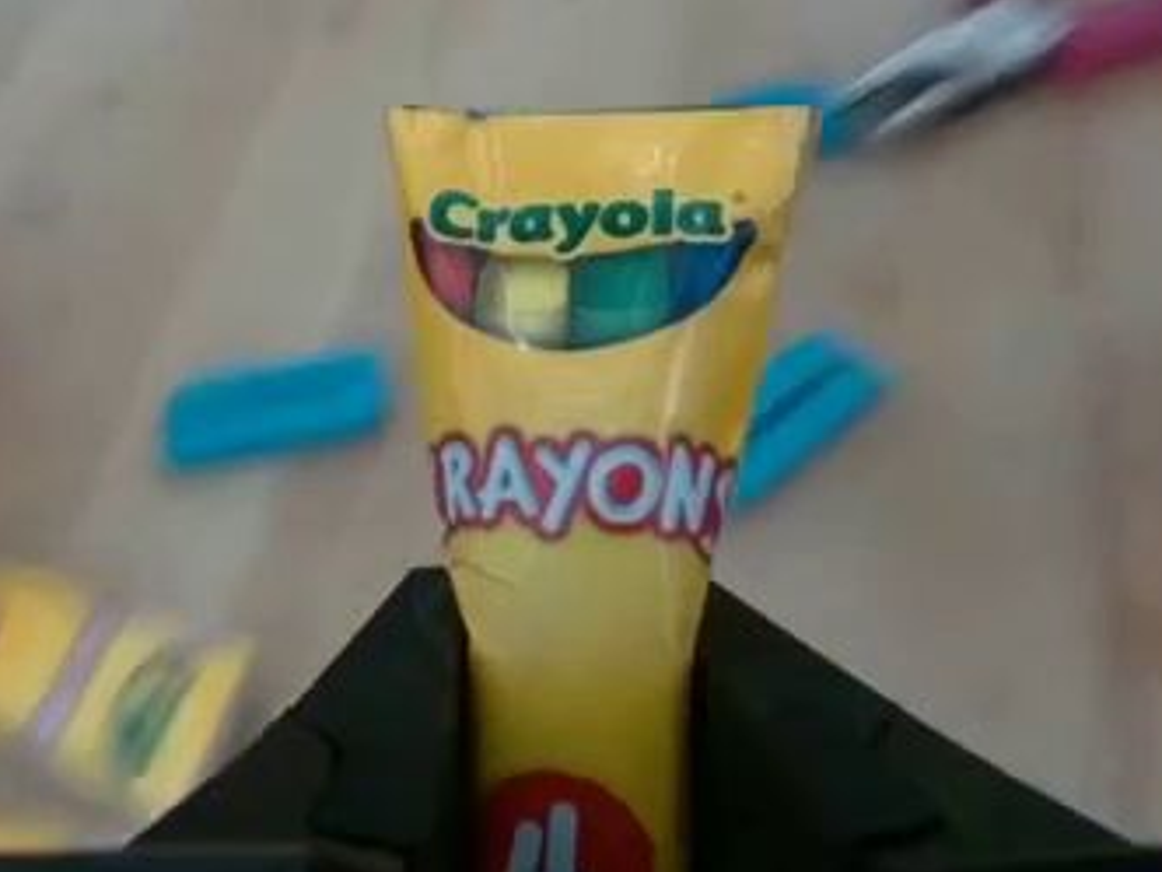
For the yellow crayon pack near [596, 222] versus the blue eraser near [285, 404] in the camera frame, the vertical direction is up.
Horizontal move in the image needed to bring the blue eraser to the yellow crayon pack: right.
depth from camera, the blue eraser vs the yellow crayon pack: farther
